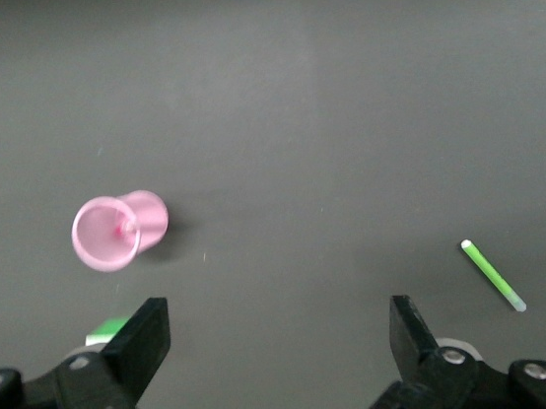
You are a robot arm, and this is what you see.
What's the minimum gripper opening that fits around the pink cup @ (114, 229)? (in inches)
Around 3.5 in, I'd say.
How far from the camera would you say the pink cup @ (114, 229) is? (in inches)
21.9 in from the camera.
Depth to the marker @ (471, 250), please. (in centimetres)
54.5 cm, roughly.
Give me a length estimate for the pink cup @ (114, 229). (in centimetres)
My estimate is 13.1 cm.
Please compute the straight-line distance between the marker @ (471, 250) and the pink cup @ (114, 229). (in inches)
20.4 in
